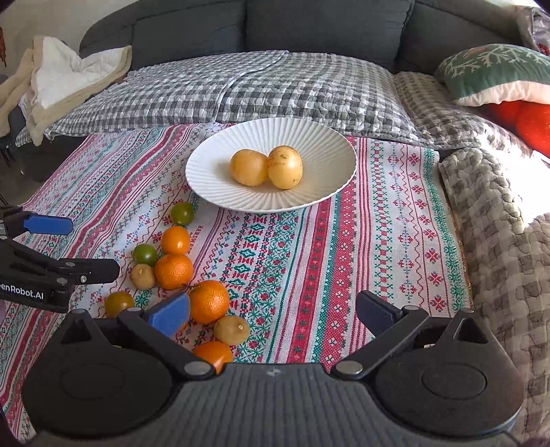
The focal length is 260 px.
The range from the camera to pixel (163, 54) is 84.8 cm.
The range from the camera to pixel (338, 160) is 30.8 cm.
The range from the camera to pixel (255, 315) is 21.2 cm.
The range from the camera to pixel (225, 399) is 4.5 cm.
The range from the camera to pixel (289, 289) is 22.4 cm.
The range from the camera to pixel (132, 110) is 49.5 cm.
